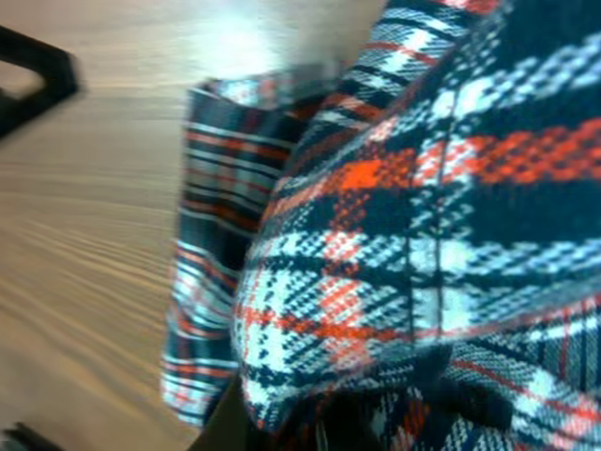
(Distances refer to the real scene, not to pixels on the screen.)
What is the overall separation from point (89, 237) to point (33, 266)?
99 millimetres

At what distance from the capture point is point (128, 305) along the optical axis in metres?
0.334

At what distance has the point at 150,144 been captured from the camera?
0.304 metres

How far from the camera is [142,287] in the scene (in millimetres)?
323

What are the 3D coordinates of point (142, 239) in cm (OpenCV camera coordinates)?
(-12.5, 1.1, 31.8)

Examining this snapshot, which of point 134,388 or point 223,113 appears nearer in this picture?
point 223,113

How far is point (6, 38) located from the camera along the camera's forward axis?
123 millimetres

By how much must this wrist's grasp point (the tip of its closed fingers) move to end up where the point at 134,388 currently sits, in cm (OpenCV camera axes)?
(-14.0, 10.5, 24.7)

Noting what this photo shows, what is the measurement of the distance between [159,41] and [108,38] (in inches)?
2.21

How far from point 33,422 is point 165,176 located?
13.18 inches

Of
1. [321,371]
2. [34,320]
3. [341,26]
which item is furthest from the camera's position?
[34,320]

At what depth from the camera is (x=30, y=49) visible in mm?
129

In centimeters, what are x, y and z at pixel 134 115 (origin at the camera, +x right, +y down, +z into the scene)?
(-12.8, -8.4, 30.9)

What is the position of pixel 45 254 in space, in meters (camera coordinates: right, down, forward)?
(-0.244, 0.028, 0.382)

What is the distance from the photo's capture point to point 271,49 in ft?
0.819

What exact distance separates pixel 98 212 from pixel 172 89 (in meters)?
0.127

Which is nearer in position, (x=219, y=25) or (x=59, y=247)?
(x=219, y=25)

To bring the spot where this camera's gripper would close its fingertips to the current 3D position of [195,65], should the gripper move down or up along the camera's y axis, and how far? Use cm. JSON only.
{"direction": "up", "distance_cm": 14.4}

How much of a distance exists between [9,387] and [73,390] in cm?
12.2

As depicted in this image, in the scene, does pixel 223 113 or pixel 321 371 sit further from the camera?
pixel 223 113

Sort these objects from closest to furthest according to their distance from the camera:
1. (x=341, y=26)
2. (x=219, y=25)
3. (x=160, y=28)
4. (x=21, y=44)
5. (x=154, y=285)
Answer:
(x=21, y=44), (x=341, y=26), (x=219, y=25), (x=160, y=28), (x=154, y=285)

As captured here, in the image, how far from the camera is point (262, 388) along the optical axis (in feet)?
0.212

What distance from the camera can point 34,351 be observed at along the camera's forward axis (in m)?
0.410

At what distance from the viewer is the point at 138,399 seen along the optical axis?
1.119ft

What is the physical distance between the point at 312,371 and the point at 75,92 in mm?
134

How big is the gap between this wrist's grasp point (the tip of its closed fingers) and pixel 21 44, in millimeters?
131

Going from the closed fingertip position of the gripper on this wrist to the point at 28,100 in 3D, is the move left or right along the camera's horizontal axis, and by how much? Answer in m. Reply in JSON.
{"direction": "left", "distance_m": 0.088}
